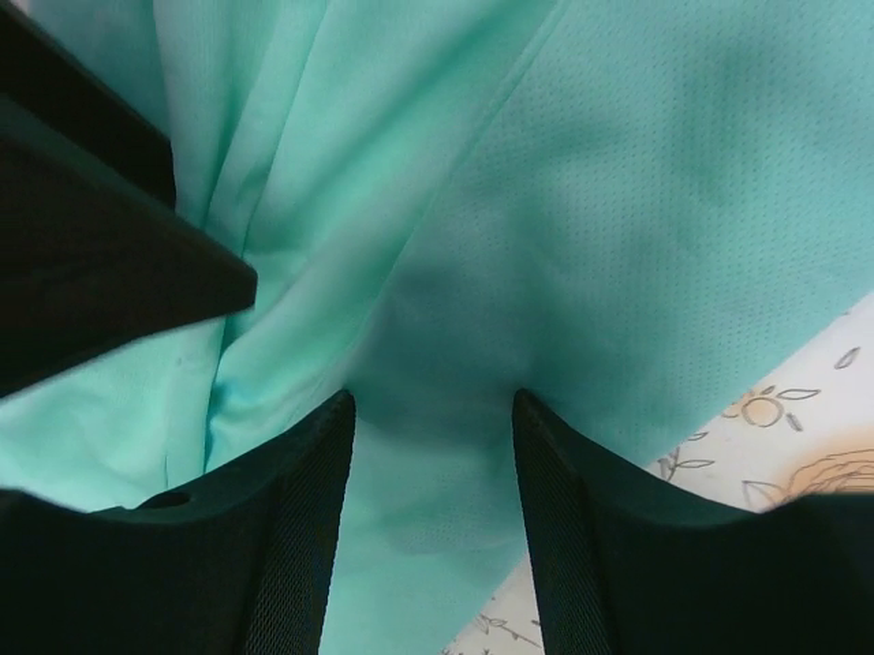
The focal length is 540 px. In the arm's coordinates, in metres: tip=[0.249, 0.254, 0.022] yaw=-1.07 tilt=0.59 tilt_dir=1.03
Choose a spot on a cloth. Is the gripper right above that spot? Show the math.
Cloth: pixel (598, 205)
Spot straight below the gripper: (433, 401)
Offset right in the image ≈ 0.039 m
Offset up in the image ≈ 0.056 m
Image right, in the arm's axes = (cos(yaw), sin(yaw)) = (cos(-1.07), sin(-1.07)) = (0.480, -0.877)
Image up, in the arm's axes = (-sin(yaw), cos(yaw)) = (0.877, 0.480)
Move = offset right × image right + offset up × image up = 0.039 × (0.480, -0.877) + 0.056 × (0.877, 0.480) = (0.068, -0.007) m
Target = tip + move = (0.249, 0.254) + (0.068, -0.007) = (0.317, 0.247) m
Distance to move = √(0.068² + (-0.007)²) = 0.068 m
Lined up (within 0.02 m)? 0.068 ≥ 0.02, so no
